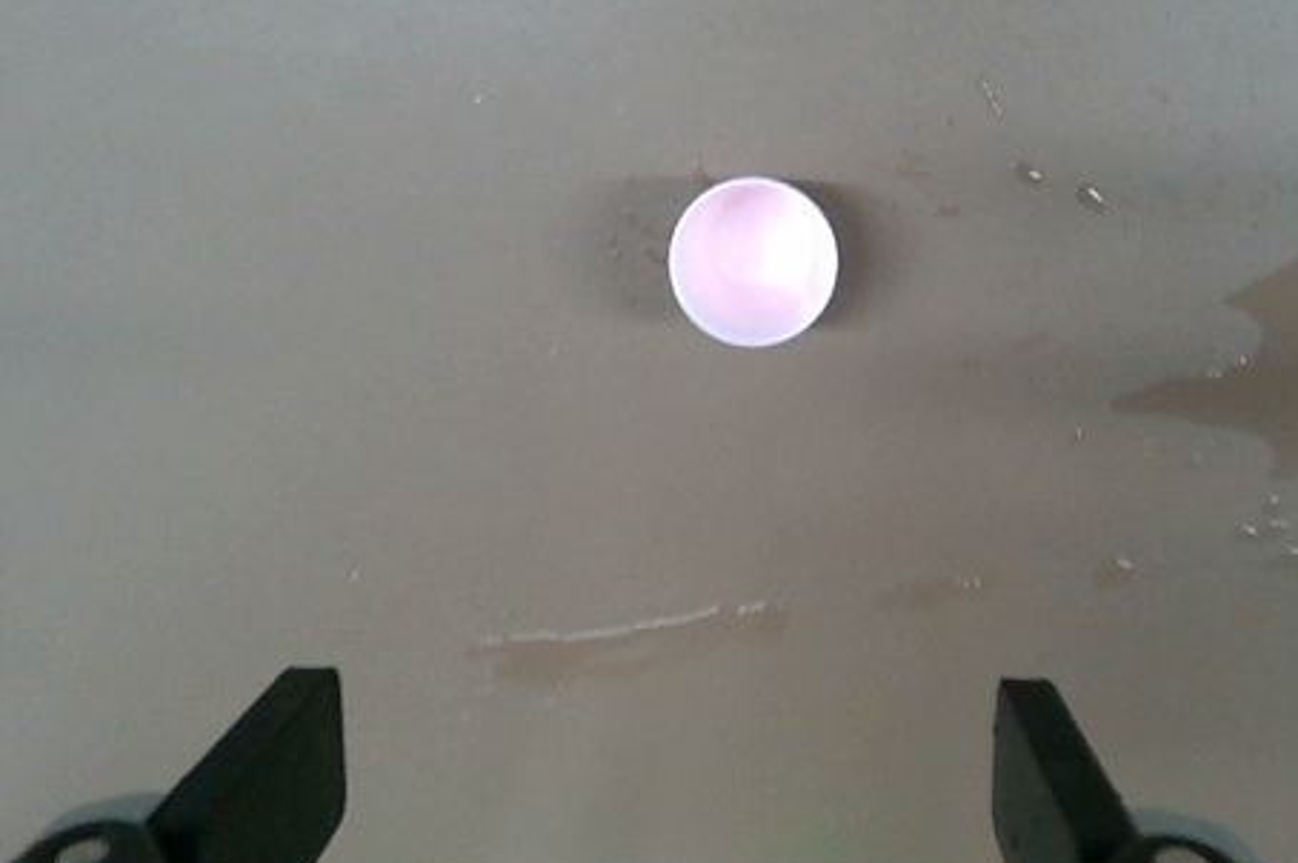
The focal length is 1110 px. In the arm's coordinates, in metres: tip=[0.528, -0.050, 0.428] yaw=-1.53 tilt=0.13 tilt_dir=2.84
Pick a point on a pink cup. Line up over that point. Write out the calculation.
Pink cup: pixel (753, 252)
Where the gripper would land: (756, 269)
Offset right in the image ≈ -0.002 m
Offset up in the image ≈ 0.008 m
Image right, in the arm's axes = (cos(yaw), sin(yaw)) = (cos(-1.53), sin(-1.53)) = (0.041, -0.999)
Image up, in the arm's axes = (-sin(yaw), cos(yaw)) = (0.999, 0.041)
Move = offset right * image right + offset up * image up = -0.002 * (0.041, -0.999) + 0.008 * (0.999, 0.041) = (0.008, 0.002) m
New position = tip + move = (0.528, -0.050) + (0.008, 0.002) = (0.536, -0.048) m
Distance to move = sqrt(0.008^2 + 0.002^2) = 0.008 m
Lined up to begin with (within 0.02 m)? 0.008 < 0.02, so yes
